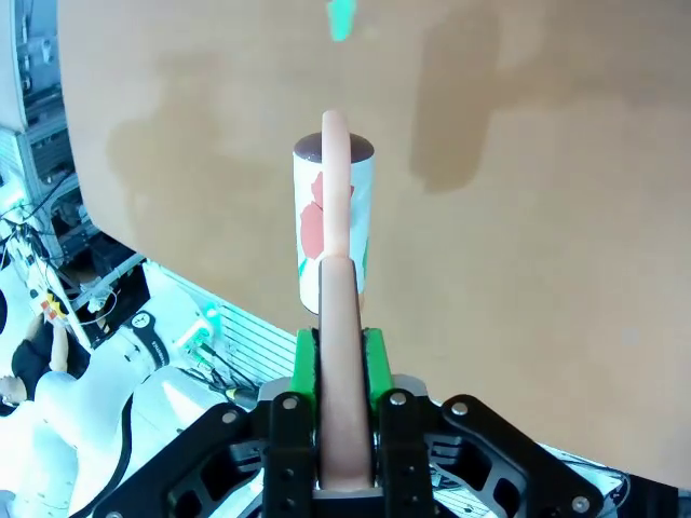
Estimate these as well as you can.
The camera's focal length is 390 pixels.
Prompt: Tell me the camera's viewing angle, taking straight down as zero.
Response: 43 degrees

